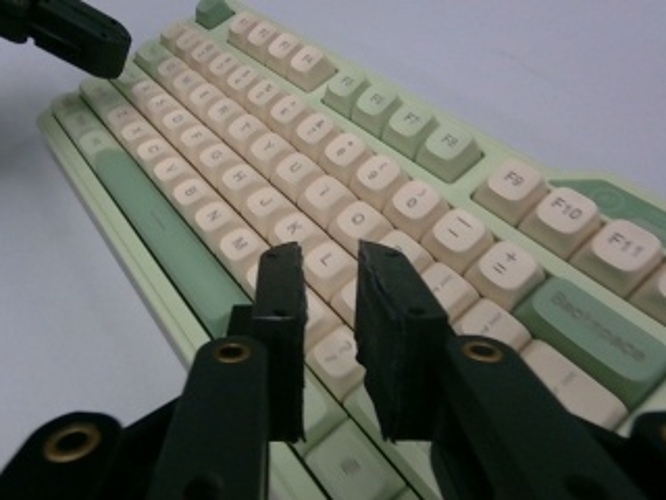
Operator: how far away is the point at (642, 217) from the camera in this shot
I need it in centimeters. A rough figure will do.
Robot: 15 cm
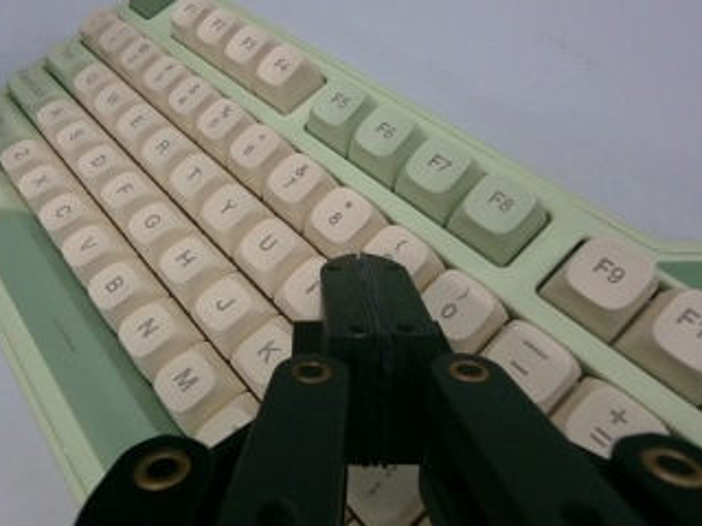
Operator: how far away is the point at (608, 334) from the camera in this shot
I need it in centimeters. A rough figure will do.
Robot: 11 cm
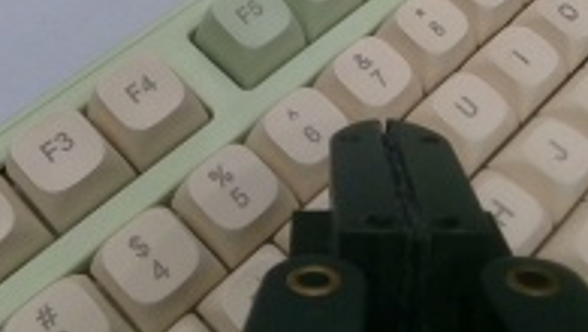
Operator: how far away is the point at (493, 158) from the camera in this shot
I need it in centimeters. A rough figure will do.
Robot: 13 cm
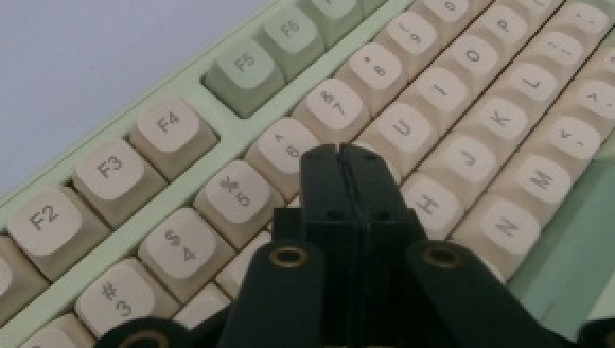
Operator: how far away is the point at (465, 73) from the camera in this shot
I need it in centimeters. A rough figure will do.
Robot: 15 cm
